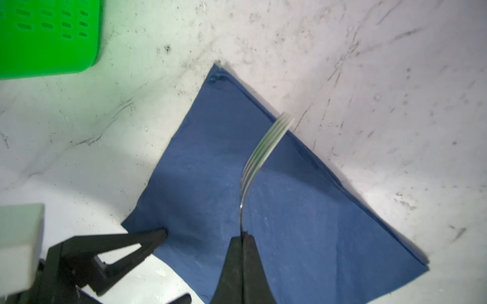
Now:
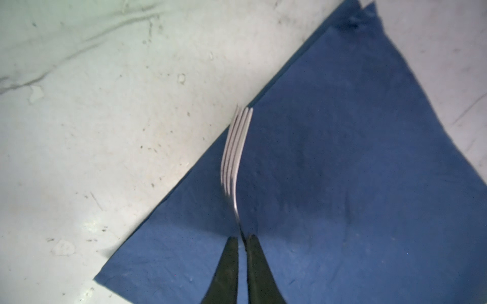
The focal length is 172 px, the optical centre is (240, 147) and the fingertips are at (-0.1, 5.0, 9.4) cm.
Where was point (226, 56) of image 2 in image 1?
[161, 114]
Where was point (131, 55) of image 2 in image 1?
[127, 121]
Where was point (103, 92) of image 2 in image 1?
[120, 140]
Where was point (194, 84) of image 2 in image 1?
[151, 130]
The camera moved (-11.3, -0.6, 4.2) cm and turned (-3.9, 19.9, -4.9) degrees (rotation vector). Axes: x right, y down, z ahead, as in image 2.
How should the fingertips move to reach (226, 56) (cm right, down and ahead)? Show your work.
Match in image 1: (161, 114)
Lens distortion: small
Without the rotation = (161, 114) rotated by (3.9, -19.9, 4.9) degrees = (73, 79)
Parallax in x = 73 - 226 = -153 px
Pixels from centre = 73 - 240 = -167 px
Depth = (focal length * move right - pixels from centre * move ahead) / parallax = (172 * (-11.3) - (-167) * 4.2) / (-153) = (-1943.6 - (-701.4)) / (-153) = -1242.2 / (-153) = 8.1 cm
Right of the camera ~ -0.6 cm
Down from the camera ~ -4.0 cm
From the fingertips = (right, down, depth) - fingertips = (-0.6, -4.0, 8.1) - (-0.1, 5.0, 9.4) = (-0.5, -9.0, -1.3) cm
Would the fingertips close on that exact spot? no
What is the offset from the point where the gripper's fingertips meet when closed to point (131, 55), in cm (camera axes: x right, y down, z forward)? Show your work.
Match in image 1: (127, 121)
Lens distortion: small
Without the rotation = (127, 121) rotated by (3.9, -19.9, 4.9) degrees = (11, 79)
Parallax in x = 11 - 131 = -120 px
Pixels from centre = 11 - 240 = -229 px
Depth = (focal length * move right - pixels from centre * move ahead) / parallax = (172 * (-11.3) - (-229) * 4.2) / (-120) = (-1943.6 - (-961.8)) / (-120) = -981.8 / (-120) = 8.2 cm
Right of the camera ~ -5.2 cm
Down from the camera ~ -4.1 cm
From the fingertips = (right, down, depth) - fingertips = (-5.2, -4.1, 8.2) - (-0.1, 5.0, 9.4) = (-5.1, -9.1, -1.2) cm
Would the fingertips close on that exact spot? no
